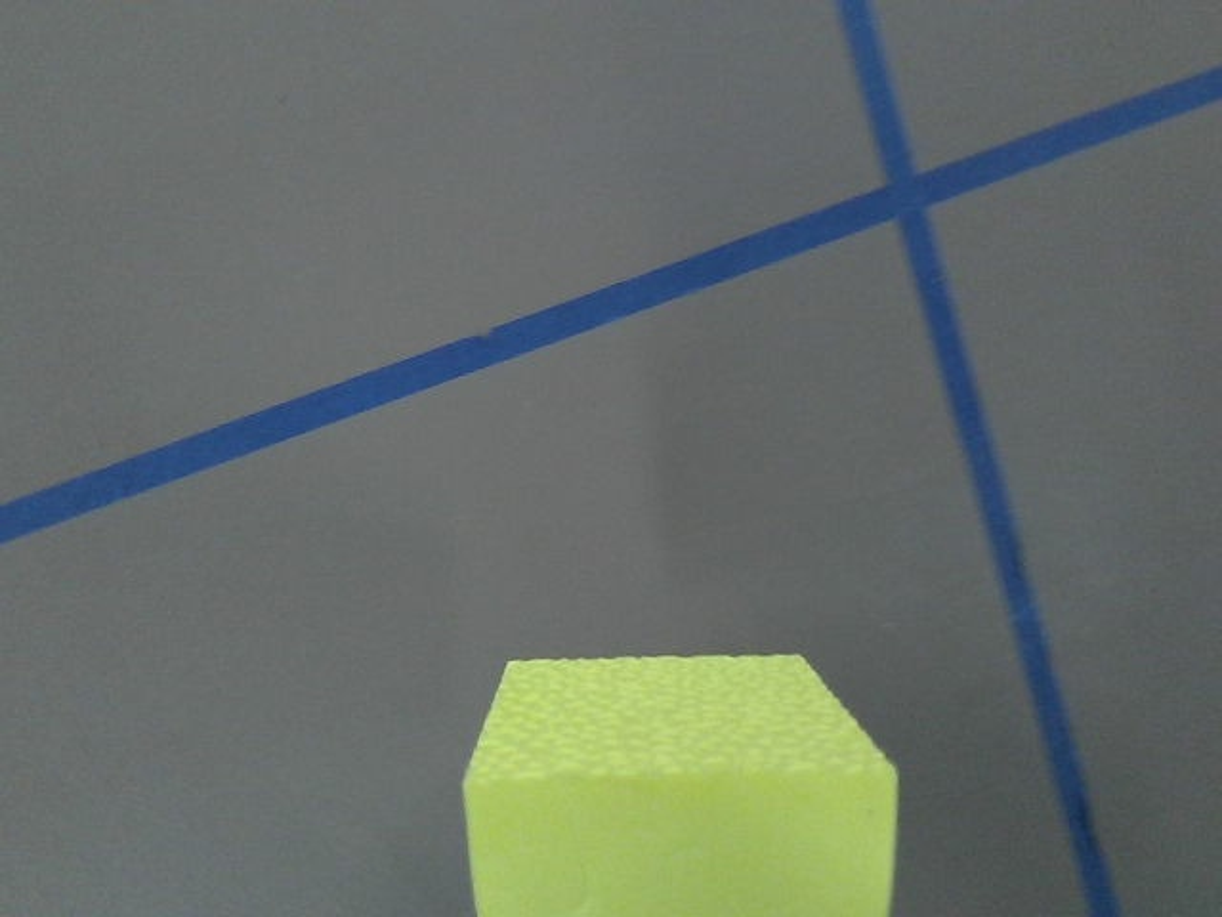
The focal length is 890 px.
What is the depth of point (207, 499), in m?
0.26
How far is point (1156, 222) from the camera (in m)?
0.30
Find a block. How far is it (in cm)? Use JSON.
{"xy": [655, 784], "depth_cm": 10.9}
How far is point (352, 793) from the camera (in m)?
0.28
